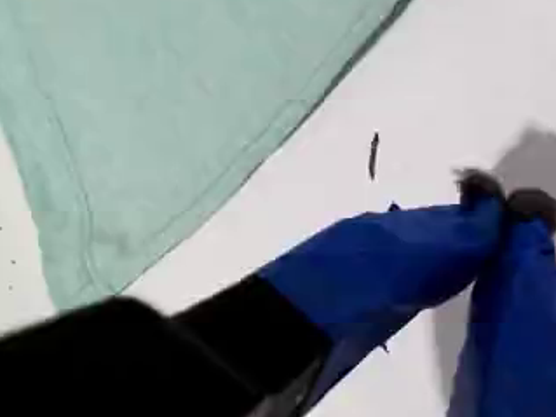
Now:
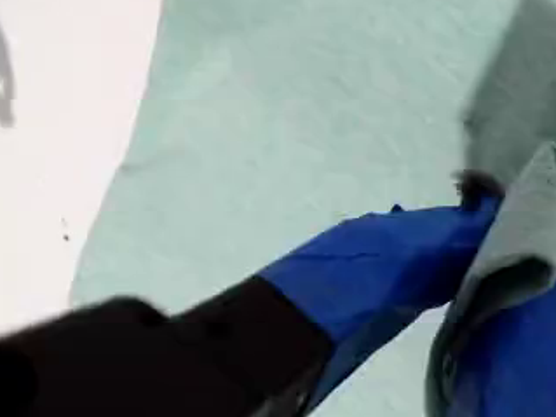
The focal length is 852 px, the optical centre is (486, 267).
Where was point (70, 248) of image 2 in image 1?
out of view
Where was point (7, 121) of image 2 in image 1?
out of view
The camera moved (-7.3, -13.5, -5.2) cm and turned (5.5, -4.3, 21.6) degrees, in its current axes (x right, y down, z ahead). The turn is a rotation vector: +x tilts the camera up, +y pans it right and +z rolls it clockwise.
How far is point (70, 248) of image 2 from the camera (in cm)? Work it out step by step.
In image 1: out of view, so can't triangulate
Depth ≈ 37.1 cm
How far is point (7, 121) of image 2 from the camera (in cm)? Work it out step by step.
In image 1: out of view, so can't triangulate
Depth ≈ 37.4 cm
